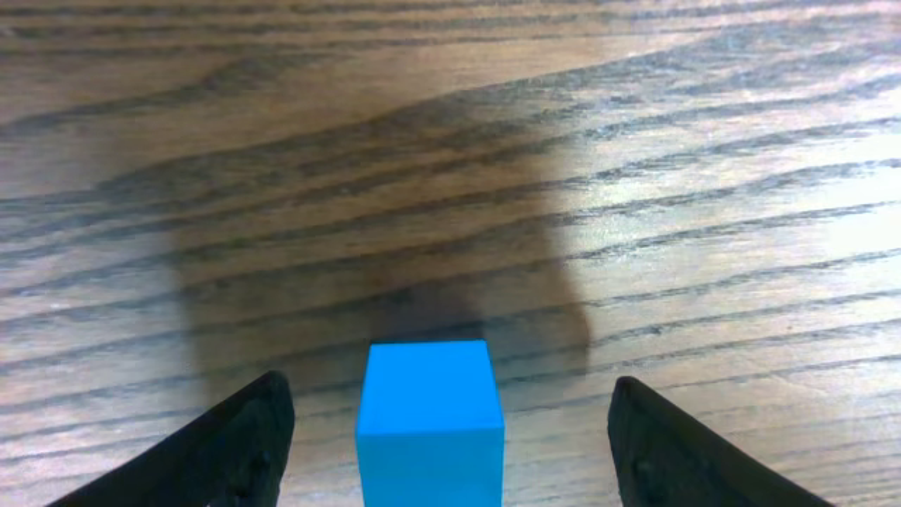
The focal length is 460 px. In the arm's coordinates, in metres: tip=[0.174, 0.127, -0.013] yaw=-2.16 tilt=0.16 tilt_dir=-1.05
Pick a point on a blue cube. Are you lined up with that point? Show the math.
Blue cube: at (428, 413)
Spot straight below the gripper: (449, 399)
Gap right in the picture: about -0.005 m
Gap up in the picture: about 0.012 m (as if seen from straight overhead; perspective puts the point's pixel below the landing spot)
Picture right, in the arm's axes = (cos(yaw), sin(yaw)) = (cos(-2.16), sin(-2.16)) = (-0.556, -0.831)
Picture up, in the arm's axes = (-sin(yaw), cos(yaw)) = (0.831, -0.556)
Move = gap right * picture right + gap up * picture up = -0.005 * (-0.556, -0.831) + 0.012 * (0.831, -0.556) = (0.013, -0.003) m
Target = tip + move = (0.174, 0.127) + (0.013, -0.003) = (0.187, 0.124) m
Length of the move = sqrt(0.013^2 + (-0.003)^2) = 0.013 m
Lined up (within 0.02 m)? 0.013 < 0.02, so yes
